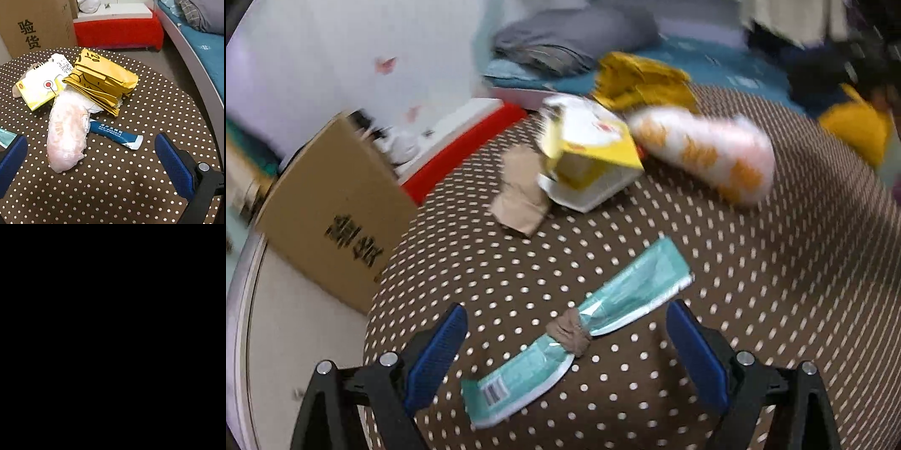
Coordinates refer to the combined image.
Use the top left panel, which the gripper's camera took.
Looking through the camera, the gold packet located at (x=103, y=85) is about 21 centimeters away.
The real width of the pale plastic bag located at (x=67, y=134) is roughly 5 centimeters.
In the depth comparison of the yellow-and-white box located at (x=41, y=88) and the pale plastic bag located at (x=67, y=134), the closer one is the pale plastic bag.
Seen from the camera, the dark blue sachet located at (x=113, y=133) lies at a depth of 20 centimeters.
